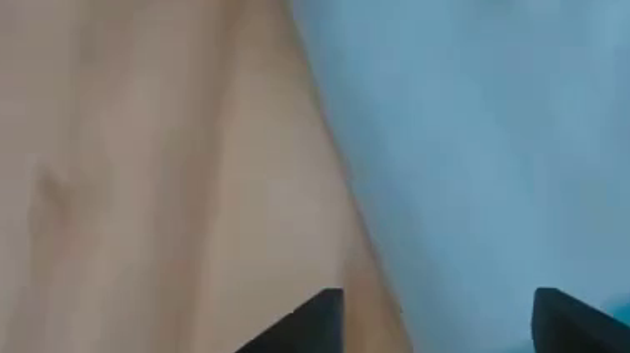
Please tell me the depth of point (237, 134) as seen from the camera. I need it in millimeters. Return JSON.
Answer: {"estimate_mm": 175}
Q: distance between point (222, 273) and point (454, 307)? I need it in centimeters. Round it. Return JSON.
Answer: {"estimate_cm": 7}
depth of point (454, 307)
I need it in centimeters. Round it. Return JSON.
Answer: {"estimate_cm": 16}
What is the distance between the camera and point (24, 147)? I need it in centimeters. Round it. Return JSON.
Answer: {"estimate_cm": 18}
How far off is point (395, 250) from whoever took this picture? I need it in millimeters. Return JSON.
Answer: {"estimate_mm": 165}
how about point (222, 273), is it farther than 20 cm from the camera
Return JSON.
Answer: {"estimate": false}
